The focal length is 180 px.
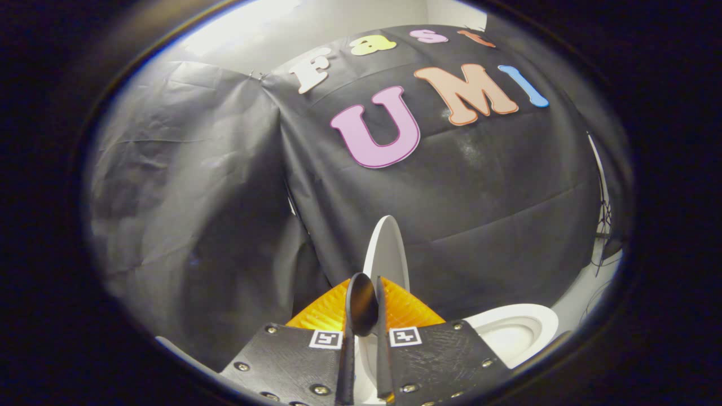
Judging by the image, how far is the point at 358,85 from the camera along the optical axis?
62.5 cm

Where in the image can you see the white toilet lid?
[386,247]

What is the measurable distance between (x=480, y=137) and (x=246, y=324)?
3.121ft

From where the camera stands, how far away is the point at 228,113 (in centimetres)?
53.0

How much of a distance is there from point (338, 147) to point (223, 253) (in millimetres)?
610

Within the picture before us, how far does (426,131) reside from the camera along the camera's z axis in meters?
0.572

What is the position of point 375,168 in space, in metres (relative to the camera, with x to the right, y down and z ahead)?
(0.041, -0.177, 0.669)

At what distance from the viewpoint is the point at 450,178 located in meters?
0.573

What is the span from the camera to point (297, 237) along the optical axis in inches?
22.68

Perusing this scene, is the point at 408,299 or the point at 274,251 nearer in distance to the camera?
the point at 408,299

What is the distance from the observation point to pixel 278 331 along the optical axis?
6.1cm

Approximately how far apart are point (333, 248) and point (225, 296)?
0.395 meters

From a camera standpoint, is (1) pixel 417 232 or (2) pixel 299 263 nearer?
(2) pixel 299 263

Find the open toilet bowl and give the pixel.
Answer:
(515, 332)

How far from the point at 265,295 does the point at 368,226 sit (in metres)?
0.449

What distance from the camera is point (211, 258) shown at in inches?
12.10

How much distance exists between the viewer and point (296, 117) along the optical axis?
75.1 centimetres

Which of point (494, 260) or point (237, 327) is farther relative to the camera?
point (494, 260)

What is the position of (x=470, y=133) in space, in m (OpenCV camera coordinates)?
(0.371, -0.311, 0.520)
